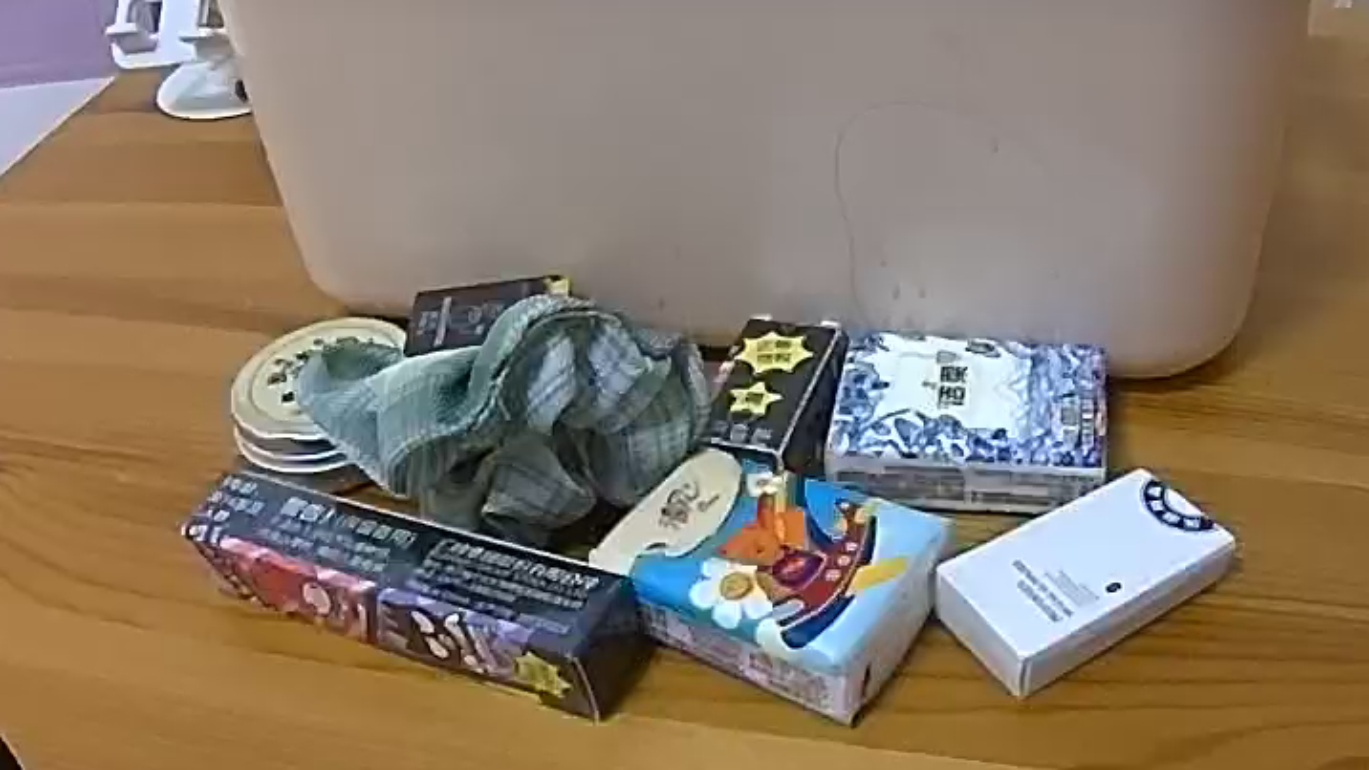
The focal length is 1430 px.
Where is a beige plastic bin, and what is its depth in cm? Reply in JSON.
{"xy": [782, 86], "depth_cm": 31.0}
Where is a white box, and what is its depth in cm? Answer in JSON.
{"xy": [1083, 577], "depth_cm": 29.9}
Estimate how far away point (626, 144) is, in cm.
32.8
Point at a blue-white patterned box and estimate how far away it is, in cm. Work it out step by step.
Position in the image: (968, 411)
Edges: (832, 417), (1107, 434)
Size in the image = sqrt((1107 - 832)**2 + (434 - 417)**2) = 276 px
Actual size ~ 6.4 cm
Distance = focal length * actual size / size in the image = 1430 * 6.4 / 276 = 33.2 cm
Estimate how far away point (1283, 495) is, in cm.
34.1
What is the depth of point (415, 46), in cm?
31.7
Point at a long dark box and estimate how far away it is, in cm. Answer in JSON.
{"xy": [419, 602], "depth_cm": 28.7}
